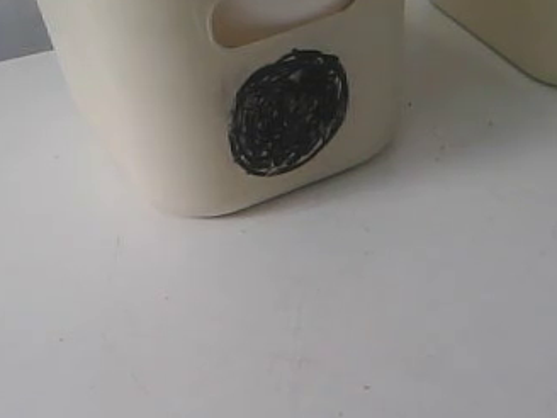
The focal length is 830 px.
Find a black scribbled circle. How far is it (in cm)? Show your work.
Position in the image: (289, 109)
Opposite edges: (236, 162), (338, 60)
Span in pixels = √((338 - 236)² + (162 - 60)²) = 144 px
True span ≈ 7.2 cm
Depth = focal length · true span / span in pixels = 830 · 7.2 / 144 = 41.5 cm
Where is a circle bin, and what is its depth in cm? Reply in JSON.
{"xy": [221, 118], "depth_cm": 41.8}
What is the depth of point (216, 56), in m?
0.395
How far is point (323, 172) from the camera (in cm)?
47.0
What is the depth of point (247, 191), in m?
0.456
